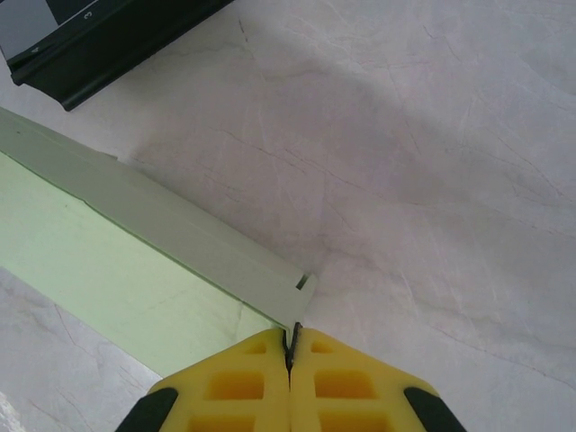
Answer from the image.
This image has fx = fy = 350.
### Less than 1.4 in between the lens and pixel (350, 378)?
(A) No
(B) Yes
(A) No

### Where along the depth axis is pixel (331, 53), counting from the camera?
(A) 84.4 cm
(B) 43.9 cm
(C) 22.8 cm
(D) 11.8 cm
(C) 22.8 cm

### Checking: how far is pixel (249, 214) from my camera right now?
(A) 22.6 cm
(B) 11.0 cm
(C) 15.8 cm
(A) 22.6 cm

